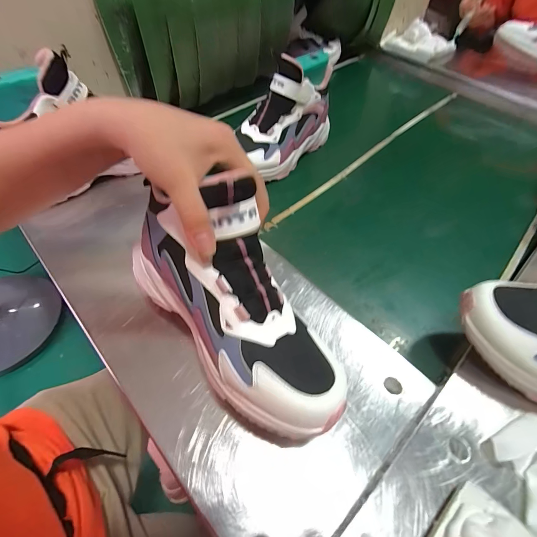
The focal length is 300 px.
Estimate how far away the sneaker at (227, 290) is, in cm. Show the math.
Edges: (206, 177), (325, 432)
True span across the view ≈ 22.9 cm
Apparent span = √((325 - 206)² + (432 - 177)²) = 281 px
Depth = focal length × true span / apparent span = 300 × 22.9 / 281 = 24.4 cm
